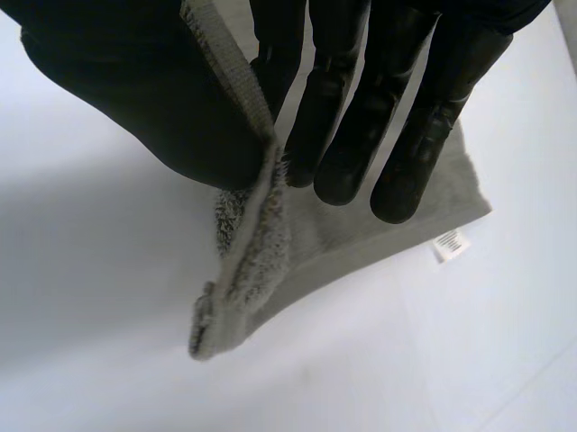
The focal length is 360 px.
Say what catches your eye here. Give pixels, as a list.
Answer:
- small white label (450, 245)

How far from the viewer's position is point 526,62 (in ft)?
1.771

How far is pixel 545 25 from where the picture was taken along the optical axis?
579mm
